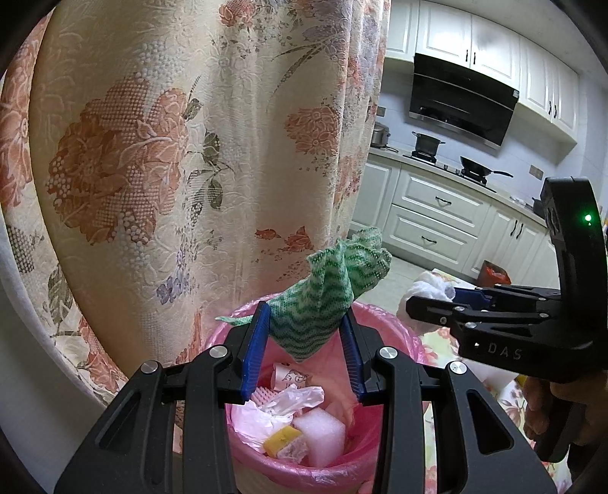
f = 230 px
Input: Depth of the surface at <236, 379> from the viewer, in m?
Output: ~0.065 m
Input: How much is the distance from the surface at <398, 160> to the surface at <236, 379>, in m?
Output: ~1.734 m
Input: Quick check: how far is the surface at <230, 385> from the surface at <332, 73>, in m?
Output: ~0.305 m
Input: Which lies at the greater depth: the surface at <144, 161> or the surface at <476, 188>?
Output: the surface at <476, 188>
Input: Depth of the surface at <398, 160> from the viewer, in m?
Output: ~1.499 m
